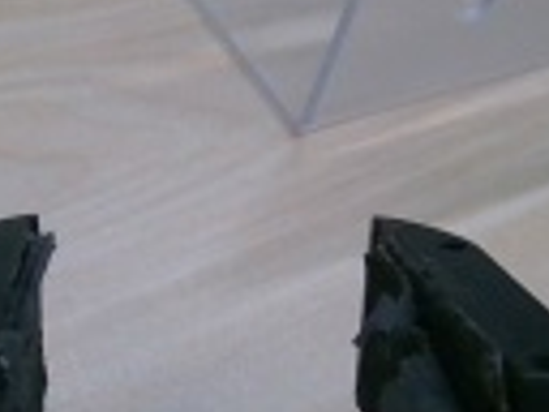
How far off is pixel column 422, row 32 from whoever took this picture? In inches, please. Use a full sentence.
Pixel column 422, row 32 appears at a camera distance of 8.3 inches.
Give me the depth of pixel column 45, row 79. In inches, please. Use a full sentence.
Looking through the camera, pixel column 45, row 79 is about 8.4 inches away.
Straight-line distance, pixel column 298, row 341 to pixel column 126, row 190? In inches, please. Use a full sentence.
The 3D distance between pixel column 298, row 341 and pixel column 126, row 190 comes to 1.9 inches.
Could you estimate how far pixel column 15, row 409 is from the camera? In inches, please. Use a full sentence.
The depth of pixel column 15, row 409 is 3.2 inches.
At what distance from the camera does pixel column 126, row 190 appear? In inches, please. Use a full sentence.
The depth of pixel column 126, row 190 is 7.7 inches.
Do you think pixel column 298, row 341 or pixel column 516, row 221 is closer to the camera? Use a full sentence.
Between pixel column 298, row 341 and pixel column 516, row 221, the lens is nearest to pixel column 298, row 341.
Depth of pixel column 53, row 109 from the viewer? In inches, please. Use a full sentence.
From the viewpoint of this photo, pixel column 53, row 109 is 8.1 inches away.
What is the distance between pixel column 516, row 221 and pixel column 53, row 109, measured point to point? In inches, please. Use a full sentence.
Pixel column 53, row 109 lies at a distance from pixel column 516, row 221 of about 4.2 inches.
